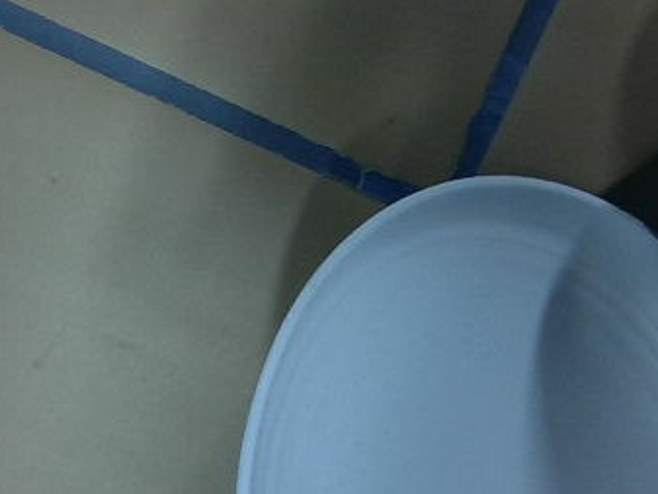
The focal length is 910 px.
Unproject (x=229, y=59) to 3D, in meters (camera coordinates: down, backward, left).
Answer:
(-0.066, -0.314, 0.035)

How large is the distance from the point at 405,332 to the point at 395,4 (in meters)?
0.11

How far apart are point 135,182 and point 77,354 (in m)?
0.07

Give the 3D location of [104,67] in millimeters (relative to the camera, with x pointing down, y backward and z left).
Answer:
(-63, -310, 79)

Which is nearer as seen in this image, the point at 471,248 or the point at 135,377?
the point at 471,248

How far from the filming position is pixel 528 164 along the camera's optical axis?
0.33 m

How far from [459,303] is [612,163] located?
79 millimetres

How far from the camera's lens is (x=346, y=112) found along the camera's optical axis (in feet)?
1.05

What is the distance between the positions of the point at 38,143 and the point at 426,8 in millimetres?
145

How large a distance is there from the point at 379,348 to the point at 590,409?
0.08 meters

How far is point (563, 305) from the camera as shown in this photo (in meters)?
0.31

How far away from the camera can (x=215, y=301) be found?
32.5 centimetres

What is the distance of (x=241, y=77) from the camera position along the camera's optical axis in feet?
1.03

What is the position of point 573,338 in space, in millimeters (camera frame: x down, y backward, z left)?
(31, -317, -82)

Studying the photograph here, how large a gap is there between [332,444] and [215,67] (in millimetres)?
134

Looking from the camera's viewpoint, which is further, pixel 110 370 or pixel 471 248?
pixel 110 370

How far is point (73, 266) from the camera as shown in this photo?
0.32 meters

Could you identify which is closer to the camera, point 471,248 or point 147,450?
point 471,248

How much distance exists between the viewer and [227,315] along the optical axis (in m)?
0.33

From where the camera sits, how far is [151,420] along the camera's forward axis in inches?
12.93

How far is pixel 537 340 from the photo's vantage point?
0.32 m
